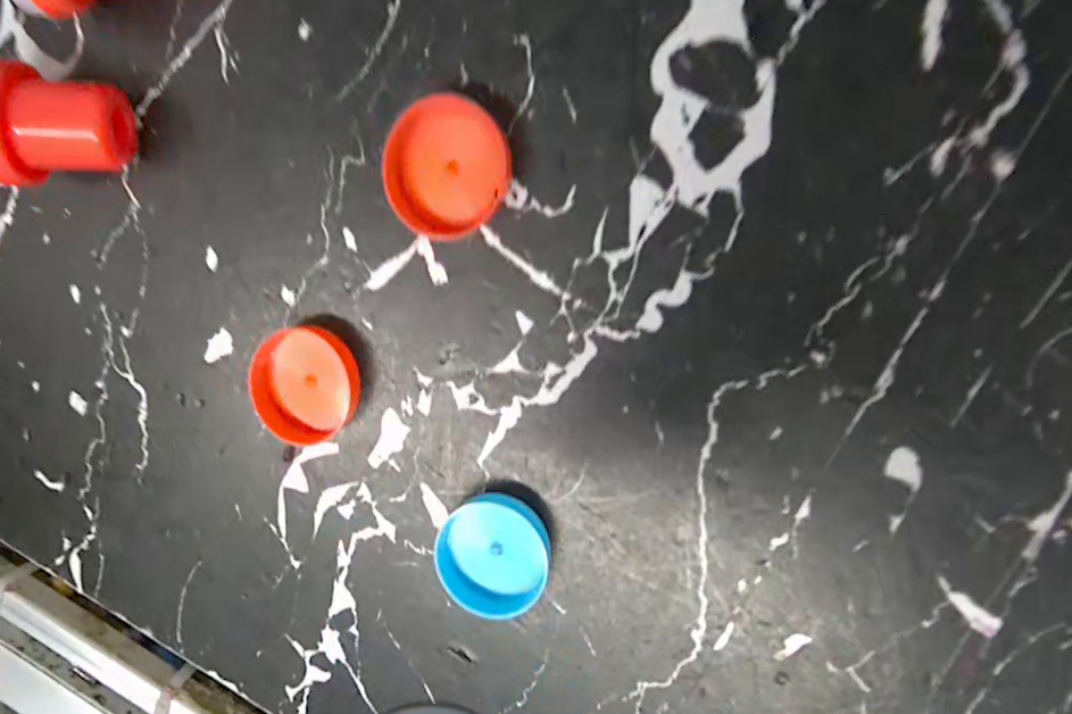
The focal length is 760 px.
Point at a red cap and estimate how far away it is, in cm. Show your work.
Position in the image: (448, 159)
Edge pixels: (396, 214), (493, 118)
Span in pixels = sqrt((493 - 396)^2 + (214 - 118)^2) = 136 px
Real span: about 2.7 cm
Distance = focal length * real span / span in pixels = 760 * 2.7 / 136 = 15.1 cm
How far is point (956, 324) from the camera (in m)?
0.141
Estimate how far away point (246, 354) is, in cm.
19.0
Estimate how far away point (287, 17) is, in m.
0.167
